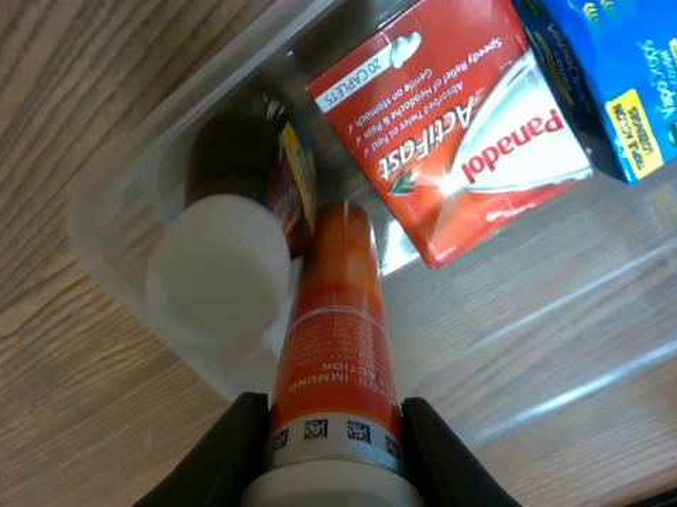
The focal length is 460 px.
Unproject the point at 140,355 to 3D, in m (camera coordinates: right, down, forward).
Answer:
(-0.110, 0.057, 0.250)

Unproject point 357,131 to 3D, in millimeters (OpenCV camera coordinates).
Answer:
(6, -42, 159)

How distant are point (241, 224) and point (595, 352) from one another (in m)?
0.242

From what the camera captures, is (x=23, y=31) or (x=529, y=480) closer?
(x=23, y=31)

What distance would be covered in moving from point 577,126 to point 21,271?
0.851ft

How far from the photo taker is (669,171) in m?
0.210

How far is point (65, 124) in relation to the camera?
0.190 meters

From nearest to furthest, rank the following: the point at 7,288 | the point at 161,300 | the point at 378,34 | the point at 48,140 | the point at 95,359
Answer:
the point at 161,300 < the point at 378,34 < the point at 48,140 < the point at 7,288 < the point at 95,359

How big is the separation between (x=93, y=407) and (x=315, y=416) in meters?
0.246

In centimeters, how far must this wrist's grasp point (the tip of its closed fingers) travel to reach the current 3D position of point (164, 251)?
4.8

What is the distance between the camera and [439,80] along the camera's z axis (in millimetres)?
154

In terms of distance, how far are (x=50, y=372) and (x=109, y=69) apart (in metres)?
0.175

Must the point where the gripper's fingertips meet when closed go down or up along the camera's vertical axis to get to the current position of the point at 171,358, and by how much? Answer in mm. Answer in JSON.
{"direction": "down", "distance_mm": 24}

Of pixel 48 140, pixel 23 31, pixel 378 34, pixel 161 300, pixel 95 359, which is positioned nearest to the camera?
pixel 161 300

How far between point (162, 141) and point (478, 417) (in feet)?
0.778

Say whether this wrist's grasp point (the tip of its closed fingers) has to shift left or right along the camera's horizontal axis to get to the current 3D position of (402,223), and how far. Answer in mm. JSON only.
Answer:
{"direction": "right", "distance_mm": 27}

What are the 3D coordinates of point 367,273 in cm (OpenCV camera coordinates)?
(0.8, 0.6, 13.1)

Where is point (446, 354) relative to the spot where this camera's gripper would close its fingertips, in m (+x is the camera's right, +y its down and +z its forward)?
(0.063, 0.022, 0.162)

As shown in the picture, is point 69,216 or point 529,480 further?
point 529,480

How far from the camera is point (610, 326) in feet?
0.828

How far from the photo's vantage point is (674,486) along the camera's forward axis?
32.2 centimetres

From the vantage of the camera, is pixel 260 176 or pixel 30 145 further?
pixel 30 145

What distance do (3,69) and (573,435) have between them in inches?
14.21

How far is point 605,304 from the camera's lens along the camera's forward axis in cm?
24.5

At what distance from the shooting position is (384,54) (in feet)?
0.489

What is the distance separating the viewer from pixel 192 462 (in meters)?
0.063

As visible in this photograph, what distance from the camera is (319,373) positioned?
8.8cm
